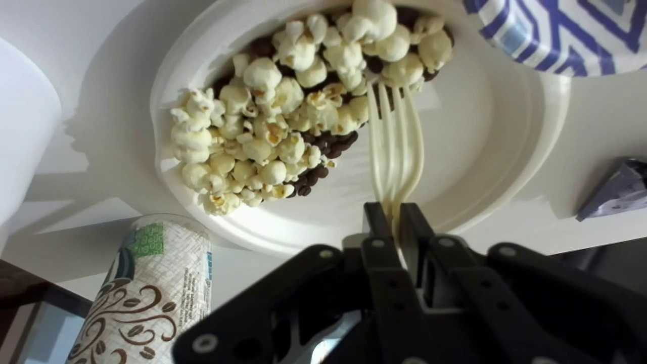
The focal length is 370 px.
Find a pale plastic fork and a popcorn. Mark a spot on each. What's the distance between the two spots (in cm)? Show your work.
Pale plastic fork: pixel (394, 132), depth ≈ 17.1 cm
Popcorn: pixel (311, 77), depth ≈ 16.3 cm
Gap across the image ≈ 4.5 cm
Depth gap = 17.1 − 16.3 = 0.8 cm
Distance = √(gap across the image² + depth gap²) = √(4.5² + 0.8²) = 4.6 cm
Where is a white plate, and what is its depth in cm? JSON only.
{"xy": [493, 105], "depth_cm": 20.2}
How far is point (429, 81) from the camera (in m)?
0.191
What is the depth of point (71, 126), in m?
0.198
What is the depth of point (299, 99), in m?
0.171
